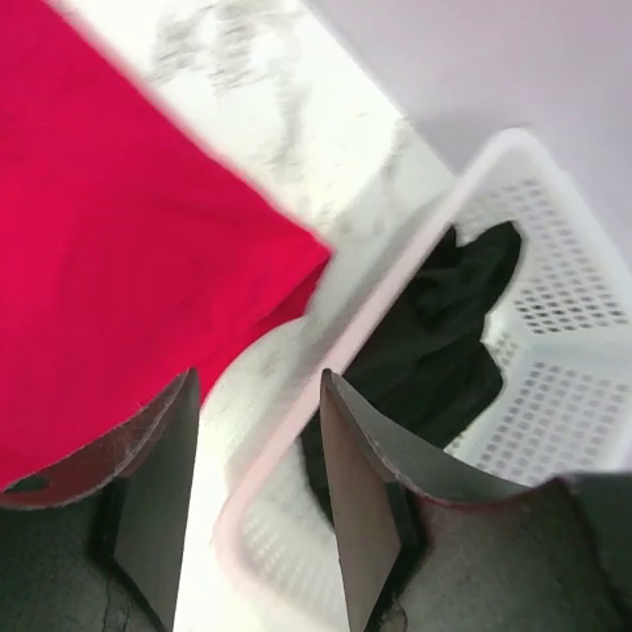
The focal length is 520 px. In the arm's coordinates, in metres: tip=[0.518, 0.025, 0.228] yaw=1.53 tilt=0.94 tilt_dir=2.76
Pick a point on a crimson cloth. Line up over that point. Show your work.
Crimson cloth: pixel (52, 256)
Where the gripper would land: (126, 350)
Offset right in the picture ≈ -0.046 m
Offset up in the picture ≈ 0.060 m
Picture right, in the arm's axes = (cos(yaw), sin(yaw)) = (cos(1.53), sin(1.53)) = (0.041, 0.999)
Picture up, in the arm's axes = (-sin(yaw), cos(yaw)) = (-0.999, 0.041)
Move = offset right · picture right + offset up · picture up = -0.046 · (0.041, 0.999) + 0.060 · (-0.999, 0.041) = (-0.062, -0.043) m
Target = tip + move = (0.518, 0.025) + (-0.062, -0.043) = (0.456, -0.018) m
Length of the move = √((-0.062)² + (-0.043)²) = 0.075 m
Lined up before moving (within 0.02 m)? 0.075 ≥ 0.02, so no
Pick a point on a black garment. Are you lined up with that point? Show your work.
Black garment: pixel (427, 369)
Where the gripper would land: (126, 350)
Offset right in the picture ≈ 0.203 m
Offset up in the picture ≈ -0.017 m
Picture right, in the arm's axes = (cos(yaw), sin(yaw)) = (cos(1.53), sin(1.53)) = (0.041, 0.999)
Picture up, in the arm's axes = (-sin(yaw), cos(yaw)) = (-0.999, 0.041)
Move = offset right · picture right + offset up · picture up = 0.203 · (0.041, 0.999) + (-0.017) · (-0.999, 0.041) = (0.025, 0.202) m
Target = tip + move = (0.518, 0.025) + (0.025, 0.202) = (0.543, 0.227) m
Length of the move = √(0.025² + 0.202²) = 0.204 m
Lined up (within 0.02 m)? 0.204 ≥ 0.02, so no
